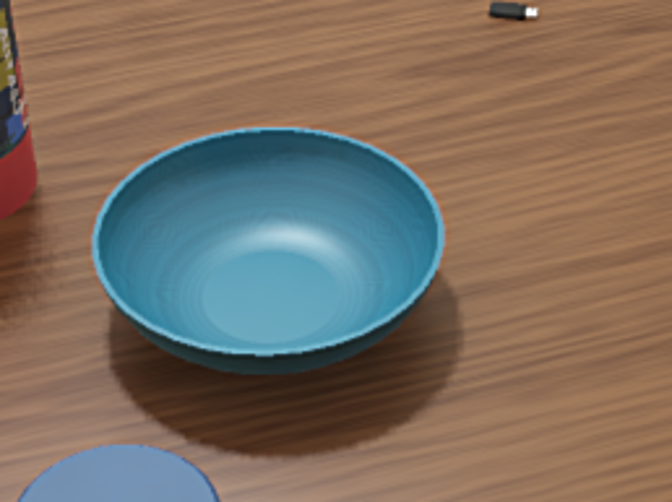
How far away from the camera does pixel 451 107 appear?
100.4 cm

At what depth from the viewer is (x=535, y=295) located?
875mm

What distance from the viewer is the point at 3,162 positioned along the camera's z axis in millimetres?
907

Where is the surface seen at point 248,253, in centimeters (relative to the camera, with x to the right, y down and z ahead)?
(-4.8, 0.1, 89.6)

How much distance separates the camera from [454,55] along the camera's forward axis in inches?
41.22

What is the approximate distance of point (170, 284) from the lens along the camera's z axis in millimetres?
872

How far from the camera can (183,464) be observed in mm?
594

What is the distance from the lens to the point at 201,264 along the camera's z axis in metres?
0.889

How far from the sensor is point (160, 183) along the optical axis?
2.929 ft
